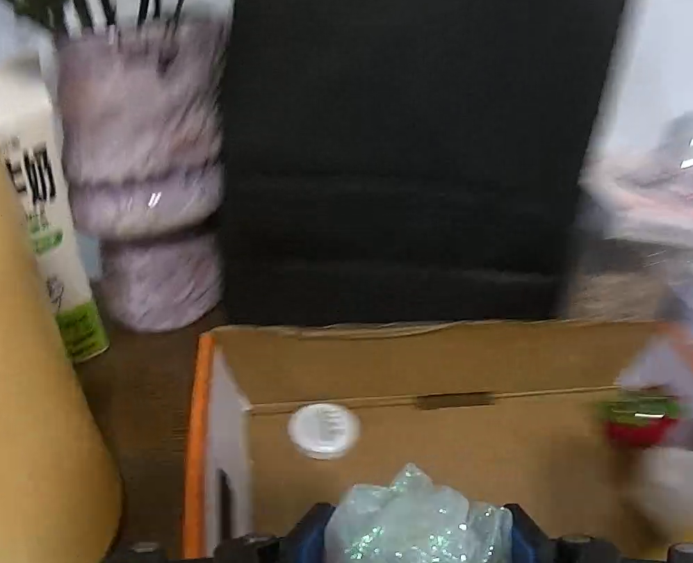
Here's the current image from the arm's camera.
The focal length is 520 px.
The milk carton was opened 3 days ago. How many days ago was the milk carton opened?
The milk carton was opened 3 days ago.
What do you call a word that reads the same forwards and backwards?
A palindrome
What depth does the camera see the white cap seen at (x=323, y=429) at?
12.0 inches
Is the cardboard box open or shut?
Open
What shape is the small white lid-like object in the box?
Round and flat
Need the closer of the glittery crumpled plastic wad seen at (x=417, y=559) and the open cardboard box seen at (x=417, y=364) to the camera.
the glittery crumpled plastic wad
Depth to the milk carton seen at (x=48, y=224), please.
12.2 inches
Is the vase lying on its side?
No, it isn't.
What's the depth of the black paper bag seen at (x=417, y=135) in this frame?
12.7 inches
